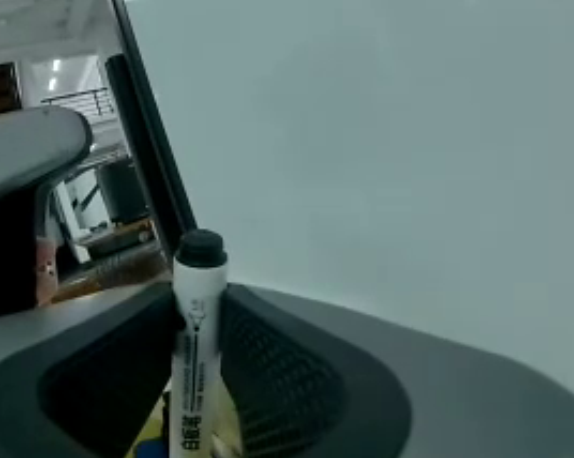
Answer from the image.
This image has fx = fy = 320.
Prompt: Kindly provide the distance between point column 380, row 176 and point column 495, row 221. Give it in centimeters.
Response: 3.7

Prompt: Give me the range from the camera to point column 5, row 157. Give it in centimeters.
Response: 9.8

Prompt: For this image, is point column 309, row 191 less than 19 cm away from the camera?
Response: Yes

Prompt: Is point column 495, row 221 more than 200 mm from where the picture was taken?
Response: No

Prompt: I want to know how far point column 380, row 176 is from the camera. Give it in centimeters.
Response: 10.6

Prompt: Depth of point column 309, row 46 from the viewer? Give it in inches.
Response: 3.8

